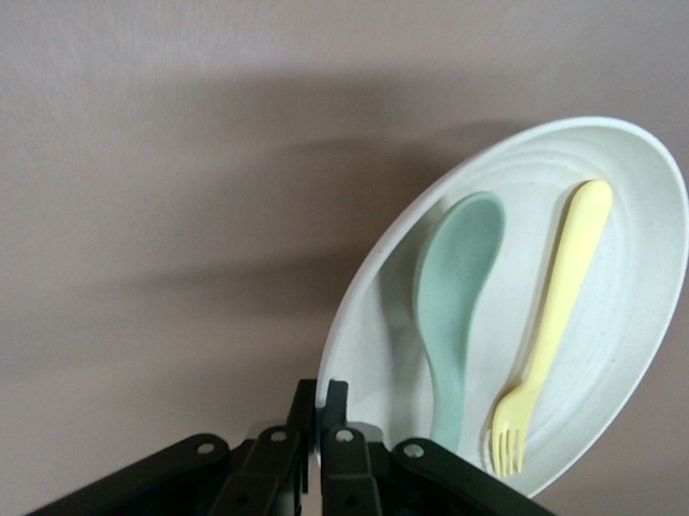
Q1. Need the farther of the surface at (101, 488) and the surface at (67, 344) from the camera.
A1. The surface at (67, 344).

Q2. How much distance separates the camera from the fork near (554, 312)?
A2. 0.191 metres.

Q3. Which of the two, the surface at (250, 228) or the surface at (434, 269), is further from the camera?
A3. The surface at (250, 228).

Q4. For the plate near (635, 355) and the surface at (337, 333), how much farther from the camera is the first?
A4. 0.072 metres.

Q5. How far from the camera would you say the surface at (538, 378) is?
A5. 0.202 metres.

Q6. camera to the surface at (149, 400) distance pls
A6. 0.246 metres.

